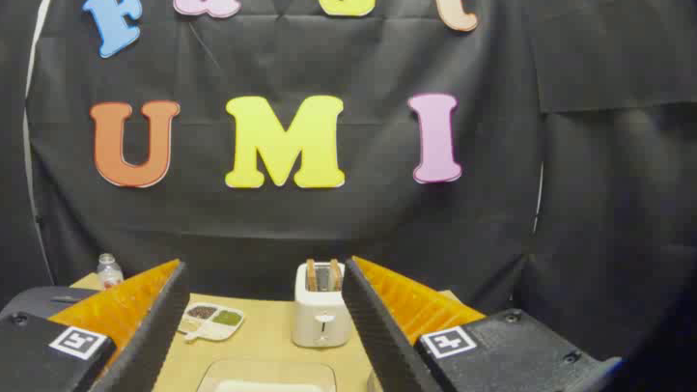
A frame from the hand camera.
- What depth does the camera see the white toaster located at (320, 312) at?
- Around 0.607 m
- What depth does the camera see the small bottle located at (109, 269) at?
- Around 0.559 m
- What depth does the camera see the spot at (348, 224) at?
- Around 0.961 m
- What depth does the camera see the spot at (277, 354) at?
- Around 0.615 m
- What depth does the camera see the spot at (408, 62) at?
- Around 0.944 m
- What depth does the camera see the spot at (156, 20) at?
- Around 0.729 m
